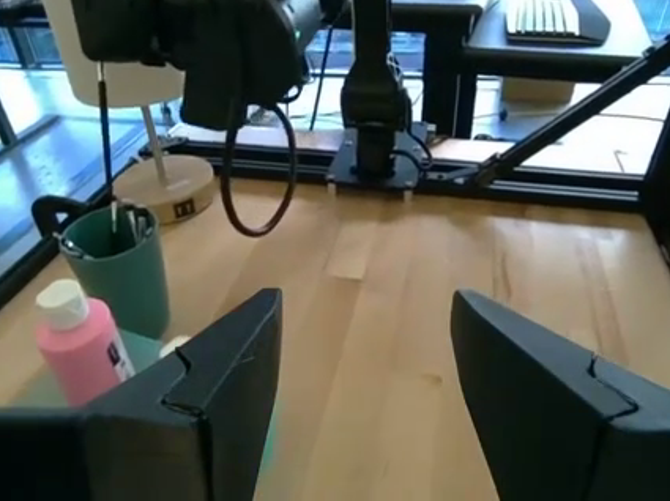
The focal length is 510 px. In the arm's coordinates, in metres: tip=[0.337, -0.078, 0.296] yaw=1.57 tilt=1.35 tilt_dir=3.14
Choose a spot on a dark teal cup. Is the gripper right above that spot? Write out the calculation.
Dark teal cup: at (119, 274)
Spot straight below the gripper: below the image
Offset right in the image ≈ -0.184 m
Offset up in the image ≈ 0.265 m
Image right, in the arm's axes = (cos(yaw), sin(yaw)) = (cos(1.57), sin(1.57)) = (0.001, 1.000)
Image up, in the arm's axes = (-sin(yaw), cos(yaw)) = (-1.000, 0.001)
Move = offset right × image right + offset up × image up = -0.184 × (0.001, 1.000) + 0.265 × (-1.000, 0.001) = (-0.265, -0.184) m
Goal = tip + move = (0.337, -0.078) + (-0.265, -0.184) = (0.072, -0.262) m
Distance to move = √((-0.265)² + (-0.184)²) = 0.323 m
Lined up (within 0.02 m)? 0.323 ≥ 0.02, so no
